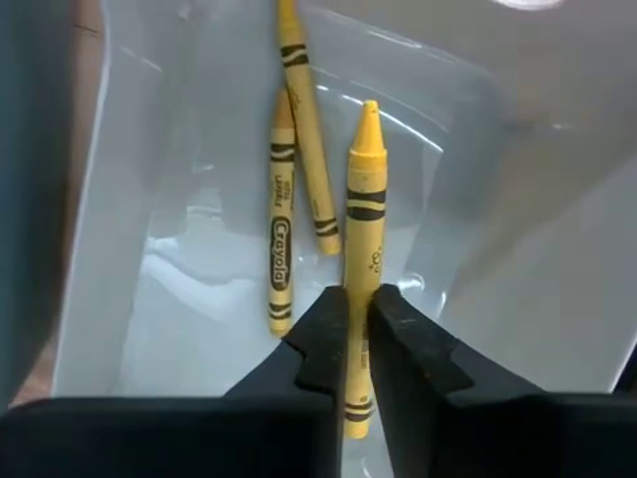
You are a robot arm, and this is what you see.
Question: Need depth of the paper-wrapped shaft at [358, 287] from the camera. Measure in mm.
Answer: It's 100 millimeters away.

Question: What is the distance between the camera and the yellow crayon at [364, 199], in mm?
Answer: Depth: 95 millimeters.

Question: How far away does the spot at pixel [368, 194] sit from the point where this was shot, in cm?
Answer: The depth is 9.5 centimeters.

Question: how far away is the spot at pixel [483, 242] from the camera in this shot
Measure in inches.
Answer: Maybe 6.4 inches.

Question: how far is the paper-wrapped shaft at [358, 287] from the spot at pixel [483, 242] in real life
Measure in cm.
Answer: My estimate is 8.2 centimeters.

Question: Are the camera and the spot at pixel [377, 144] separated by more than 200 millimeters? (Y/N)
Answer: N

